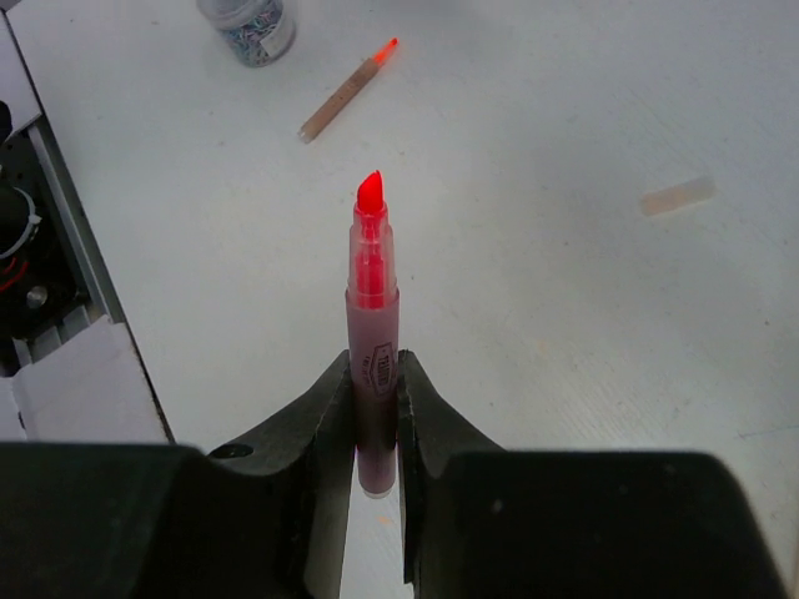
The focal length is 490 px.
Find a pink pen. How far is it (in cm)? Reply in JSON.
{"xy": [372, 293], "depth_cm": 9.7}
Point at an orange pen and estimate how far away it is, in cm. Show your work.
Location: (315, 125)
Endpoints: (301, 139), (396, 40)
Apparent span = √((396 - 301)² + (139 - 40)²) = 137 px
Physical span ≈ 10.6 cm
Distance = focal length × physical span / apparent span = 490 × 10.6 / 137 = 37.9 cm
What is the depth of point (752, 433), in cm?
25.6
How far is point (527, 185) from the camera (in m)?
0.323
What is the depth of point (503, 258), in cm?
31.4
